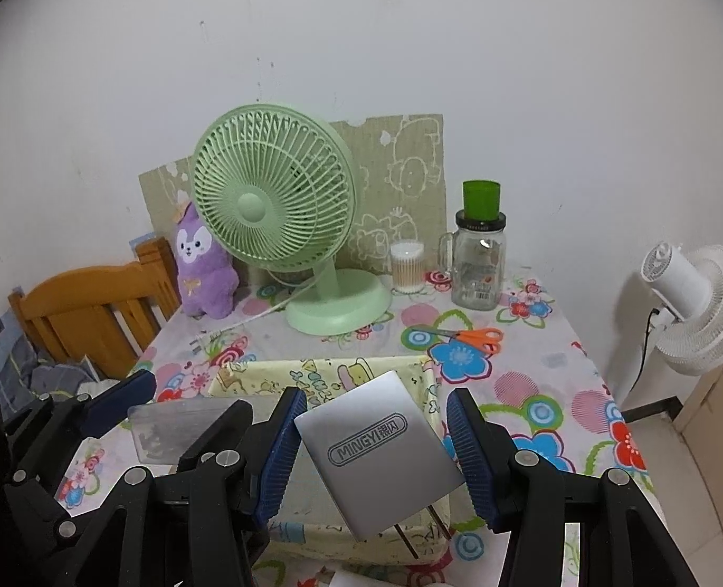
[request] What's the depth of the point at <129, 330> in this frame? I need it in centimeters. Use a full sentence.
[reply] In this image, the depth of the point at <129, 330> is roughly 74.8 cm.
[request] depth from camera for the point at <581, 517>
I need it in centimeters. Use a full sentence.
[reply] The point at <581, 517> is at a depth of 5.4 cm.
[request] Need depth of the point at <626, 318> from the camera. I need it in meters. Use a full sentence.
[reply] The point at <626, 318> lies at roughly 0.629 m from the camera.
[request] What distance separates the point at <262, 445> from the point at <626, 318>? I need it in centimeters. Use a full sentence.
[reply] The straight-line distance between the point at <262, 445> and the point at <626, 318> is 89.4 cm.
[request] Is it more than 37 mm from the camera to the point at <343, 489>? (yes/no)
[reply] yes
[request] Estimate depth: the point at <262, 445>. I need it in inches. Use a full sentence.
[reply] The camera sees the point at <262, 445> at a depth of 3.2 in.
